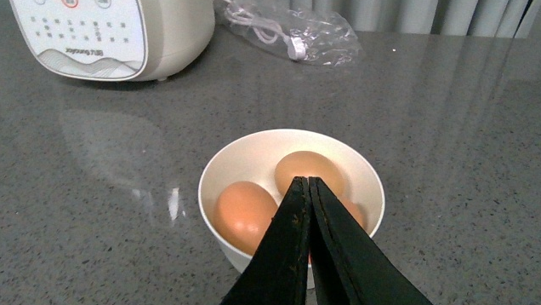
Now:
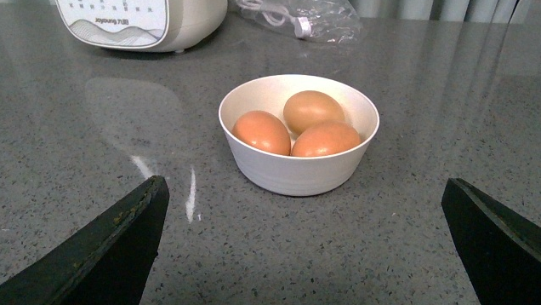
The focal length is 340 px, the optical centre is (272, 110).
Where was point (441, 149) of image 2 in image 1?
[451, 214]
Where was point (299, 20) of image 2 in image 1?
[293, 41]
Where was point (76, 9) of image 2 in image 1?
[43, 38]
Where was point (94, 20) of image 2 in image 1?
[65, 50]
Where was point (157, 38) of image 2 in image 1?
[136, 70]
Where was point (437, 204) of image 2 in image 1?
[450, 297]
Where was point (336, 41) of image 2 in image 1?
[332, 64]
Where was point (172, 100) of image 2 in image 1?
[151, 146]
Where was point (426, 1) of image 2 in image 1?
[427, 13]
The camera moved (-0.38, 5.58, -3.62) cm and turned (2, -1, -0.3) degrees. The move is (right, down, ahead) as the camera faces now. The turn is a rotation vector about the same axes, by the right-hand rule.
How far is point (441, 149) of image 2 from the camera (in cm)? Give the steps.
In image 1: (451, 214)
Lens distortion: small
Without the rotation = (451, 214) rotated by (-2, 1, 0.3) degrees = (460, 229)
Parallax in y = 229 − 149 = 80 px
Pixels from centre = 229 − 110 = 119 px
Depth = (focal length × move down − pixels from centre × move ahead) / parallax = (340 × 5.58 − 119 × (-3.62)) / 80 = (1897.2 − (-430.78)) / 80 = 2327.98 / 80 = 29.1 cm
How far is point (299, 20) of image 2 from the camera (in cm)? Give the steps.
In image 1: (293, 41)
Lens distortion: small
Without the rotation = (293, 41) rotated by (-2, 1, 0.3) degrees = (299, 53)
Parallax in y = 53 − 20 = 33 px
Pixels from centre = 53 − 110 = -57 px
Depth = (focal length × move down − pixels from centre × move ahead) / parallax = (340 × 5.58 − (-57) × (-3.62)) / 33 = (1897.2 − 206.34) / 33 = 1690.86 / 33 = 51.2 cm
